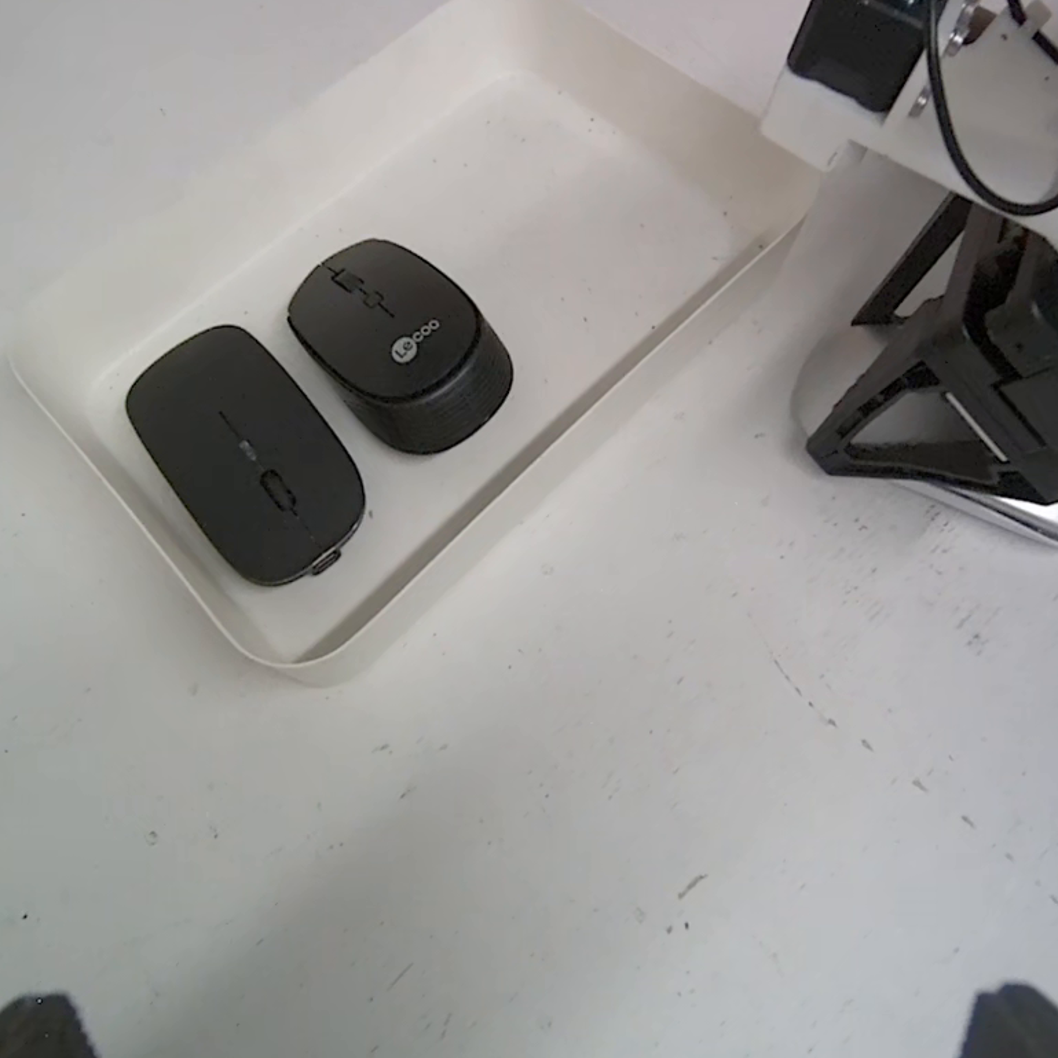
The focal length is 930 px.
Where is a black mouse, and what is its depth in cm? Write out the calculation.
Pixel: (253, 460)
Edge pixels: (184, 506), (316, 408)
Size in pixels = √((316 − 184)² + (506 − 408)²) = 164 px
Real size ≈ 5.7 cm
Distance from the camera = focal length × real size / size in pixels = 930 × 5.7 / 164 = 32.3 cm
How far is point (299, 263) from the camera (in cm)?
39.8
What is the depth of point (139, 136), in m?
0.443
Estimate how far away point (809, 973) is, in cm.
26.9
